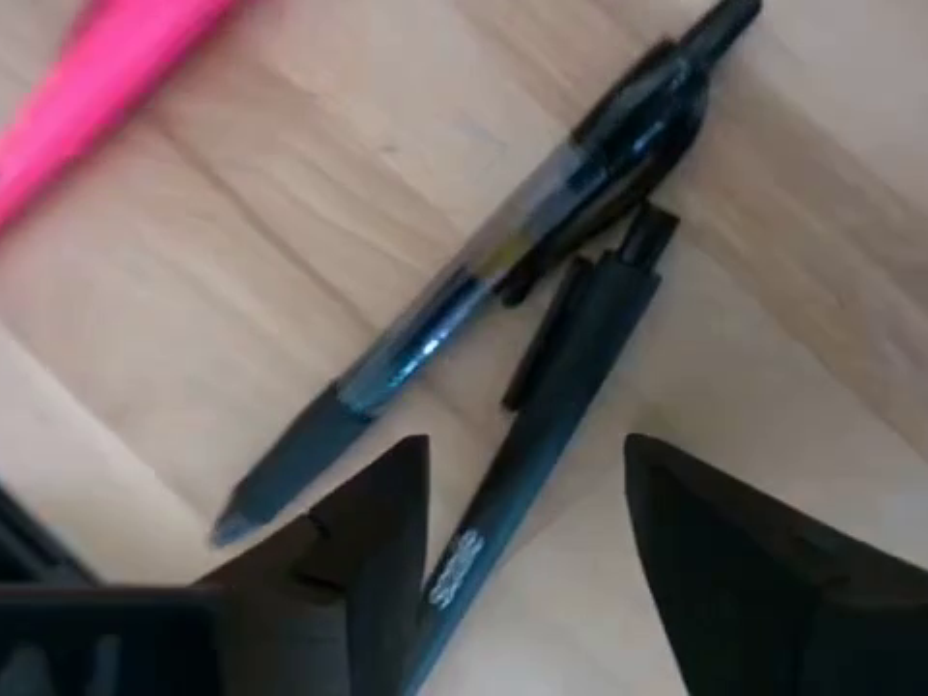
**If a plate must go to the right of both the pink pen at pixel (x=58, y=95) and the slim black pen at pixel (x=526, y=455) in the image, which one must it go beside, the slim black pen at pixel (x=526, y=455) or the pink pen at pixel (x=58, y=95)?
Options: the slim black pen | the pink pen**
the slim black pen

**Which side edge of the image is the pink pen at pixel (x=58, y=95) not nearer to than the slim black pen at pixel (x=526, y=455), right or left?
Options: right | left**
right

